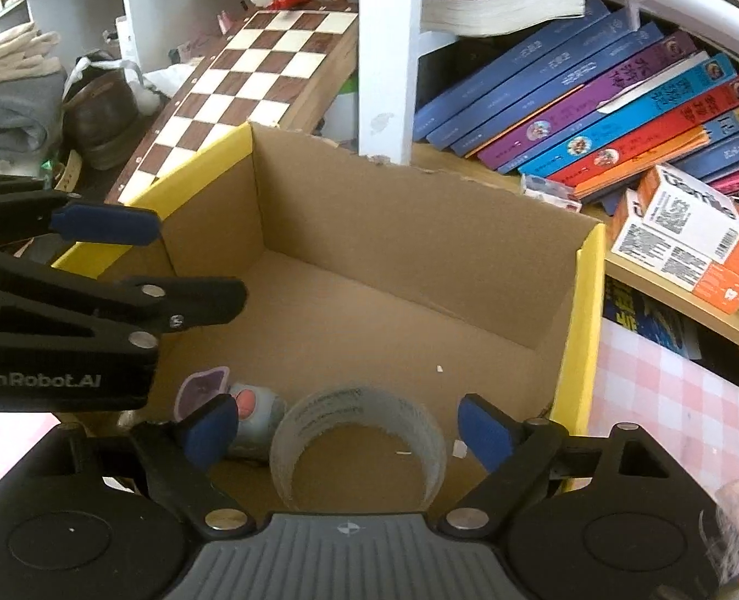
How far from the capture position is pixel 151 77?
41.4 cm

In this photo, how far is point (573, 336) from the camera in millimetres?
165

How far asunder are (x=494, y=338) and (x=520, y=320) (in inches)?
1.02

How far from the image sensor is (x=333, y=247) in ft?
0.999

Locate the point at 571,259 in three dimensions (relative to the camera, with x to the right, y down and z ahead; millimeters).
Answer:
(118, -24, 218)

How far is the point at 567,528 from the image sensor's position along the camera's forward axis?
5.1cm

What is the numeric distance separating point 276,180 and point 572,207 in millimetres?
249

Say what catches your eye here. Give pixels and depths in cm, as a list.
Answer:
- pink checked cloth (689, 408): 24.7 cm
- tape roll (359, 442): 23.1 cm
- small toy (250, 414): 19.6 cm

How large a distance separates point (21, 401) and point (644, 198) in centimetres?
37.8

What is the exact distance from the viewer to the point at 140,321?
0.099 metres

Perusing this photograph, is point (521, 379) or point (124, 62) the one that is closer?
point (521, 379)

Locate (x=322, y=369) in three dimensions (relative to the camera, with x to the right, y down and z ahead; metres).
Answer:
(-0.031, 0.046, 0.267)

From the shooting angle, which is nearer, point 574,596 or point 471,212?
point 574,596

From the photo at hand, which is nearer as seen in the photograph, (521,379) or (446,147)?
(521,379)

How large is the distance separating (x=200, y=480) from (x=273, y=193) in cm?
25.6

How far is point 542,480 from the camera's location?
0.236 feet

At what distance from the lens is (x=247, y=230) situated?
0.303 meters

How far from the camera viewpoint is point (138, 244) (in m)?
0.176
